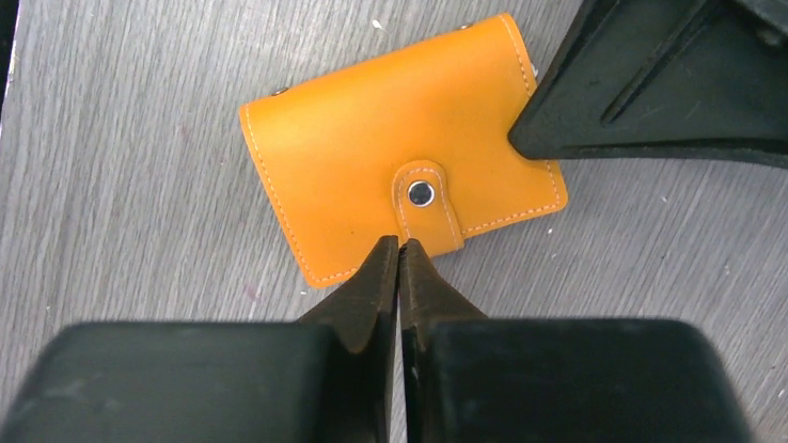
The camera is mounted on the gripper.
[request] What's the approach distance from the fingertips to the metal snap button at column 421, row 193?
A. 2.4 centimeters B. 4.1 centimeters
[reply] A. 2.4 centimeters
